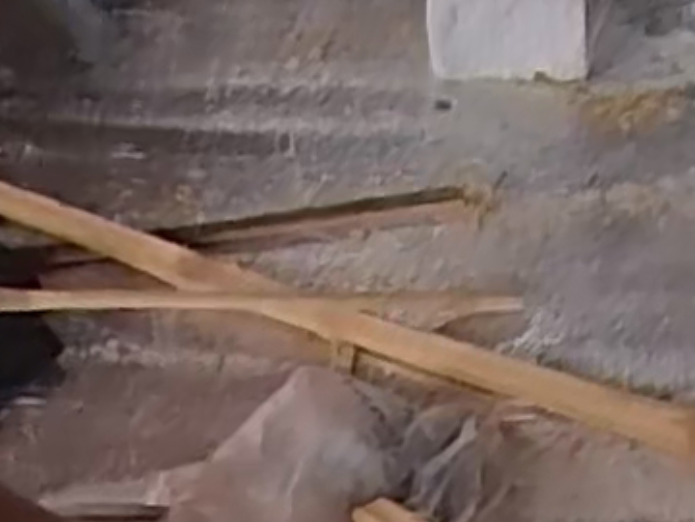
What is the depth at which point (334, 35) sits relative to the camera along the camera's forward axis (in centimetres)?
101.0

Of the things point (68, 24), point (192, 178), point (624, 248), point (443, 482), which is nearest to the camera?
point (443, 482)

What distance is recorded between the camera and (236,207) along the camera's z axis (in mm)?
851

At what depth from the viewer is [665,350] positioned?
695mm

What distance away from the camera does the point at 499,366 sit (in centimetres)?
68.4

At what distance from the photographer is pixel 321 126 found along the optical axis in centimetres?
90.4

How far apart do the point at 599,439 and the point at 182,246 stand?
0.28 m

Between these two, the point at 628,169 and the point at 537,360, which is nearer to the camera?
the point at 537,360

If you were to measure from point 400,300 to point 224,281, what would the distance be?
0.332 feet

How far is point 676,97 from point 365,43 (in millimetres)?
240

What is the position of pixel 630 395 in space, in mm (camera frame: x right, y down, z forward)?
(151, 72, 671)

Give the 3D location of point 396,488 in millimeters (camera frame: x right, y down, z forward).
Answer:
(24, 110, 622)

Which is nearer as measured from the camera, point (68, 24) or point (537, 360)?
point (537, 360)

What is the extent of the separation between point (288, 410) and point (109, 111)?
0.38 metres

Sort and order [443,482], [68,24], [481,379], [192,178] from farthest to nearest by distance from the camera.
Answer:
[68,24], [192,178], [481,379], [443,482]

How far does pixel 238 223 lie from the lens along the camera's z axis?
81.8 cm

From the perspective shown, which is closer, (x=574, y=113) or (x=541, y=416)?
(x=541, y=416)

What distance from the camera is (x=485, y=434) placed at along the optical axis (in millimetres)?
634

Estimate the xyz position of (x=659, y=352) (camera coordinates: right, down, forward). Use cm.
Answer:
(17.2, 5.1, 69.5)

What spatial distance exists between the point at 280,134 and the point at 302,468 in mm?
321

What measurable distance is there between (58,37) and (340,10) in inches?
8.58

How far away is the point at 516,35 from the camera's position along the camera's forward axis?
35.16 inches

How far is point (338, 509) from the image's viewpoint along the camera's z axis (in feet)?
2.02
